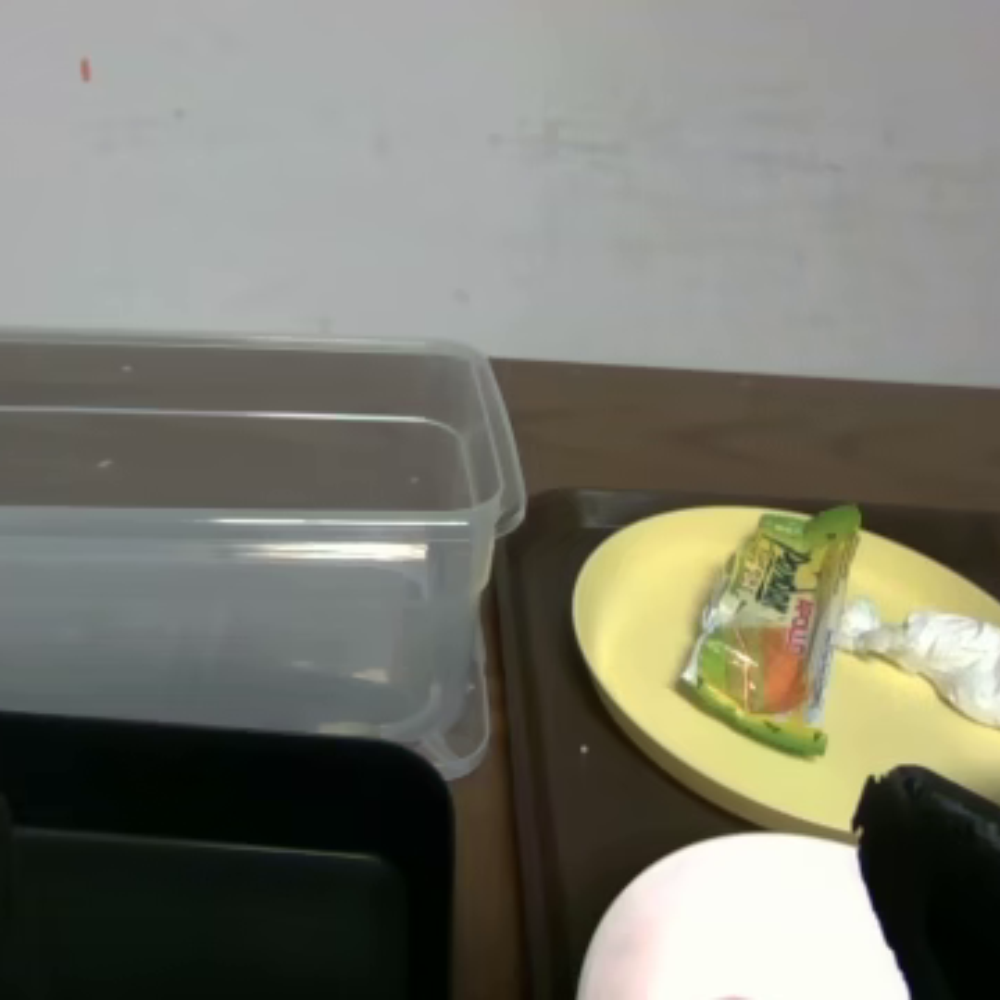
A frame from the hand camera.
Prompt: After a vertical cut through the gripper's center, which piece, left or right, should I keep to hold on to the snack wrapper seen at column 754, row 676?
Response: Right

Prompt: If the snack wrapper were slid left in the camera's view with the gripper held still, would the two get closer?
Response: Yes

